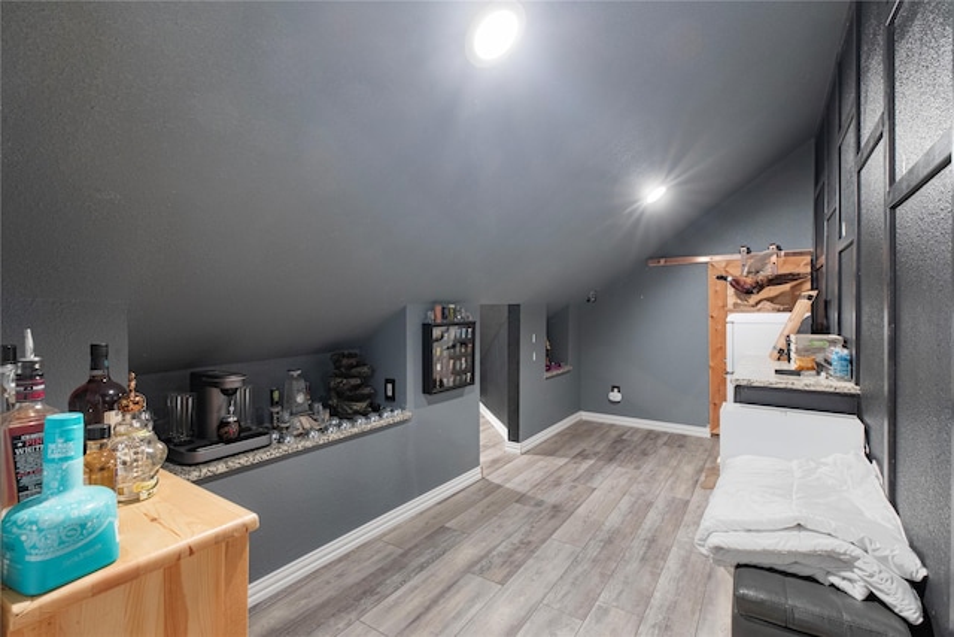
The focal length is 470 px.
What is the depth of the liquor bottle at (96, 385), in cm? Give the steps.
Endpoints: (106, 343), (78, 412)
Real span ≈ 19.2 cm
Apparent span = √((106 - 78)² + (412 - 343)²) = 74 px
Distance = focal length × real span / apparent span = 470 × 19.2 / 74 = 121.9 cm
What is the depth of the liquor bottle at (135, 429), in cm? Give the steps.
Endpoints: (130, 372), (145, 500)
Real span ≈ 30.2 cm
Apparent span = √((145 - 130)² + (500 - 372)²) = 129 px
Distance = focal length × real span / apparent span = 470 × 30.2 / 129 = 110.0 cm
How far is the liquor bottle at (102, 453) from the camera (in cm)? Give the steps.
Endpoints: (100, 423), (100, 486)
Real span ≈ 13.7 cm
Apparent span = 486 - 423 = 63 px
Distance = focal length × real span / apparent span = 470 × 13.7 / 63 = 102.2 cm
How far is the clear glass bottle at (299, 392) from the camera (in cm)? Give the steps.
Endpoints: (297, 369), (297, 415)
Real span ≈ 27.4 cm
Apparent span = 415 - 369 = 46 px
Distance = focal length × real span / apparent span = 470 × 27.4 / 46 = 280.0 cm
